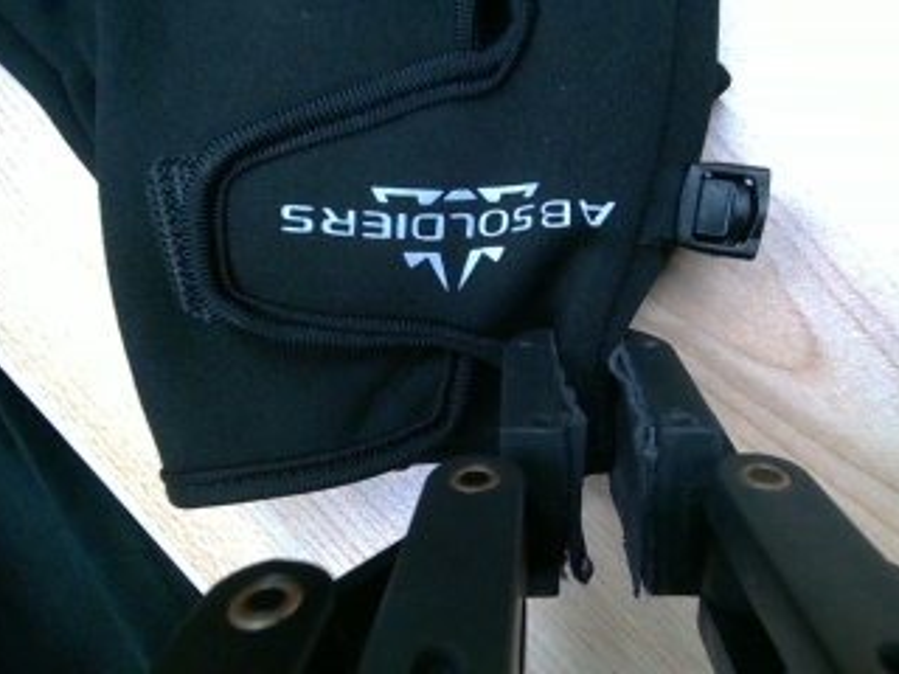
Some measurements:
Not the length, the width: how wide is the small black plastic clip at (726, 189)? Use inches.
About 0.4 in.
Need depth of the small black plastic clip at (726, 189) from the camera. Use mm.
About 78 mm.
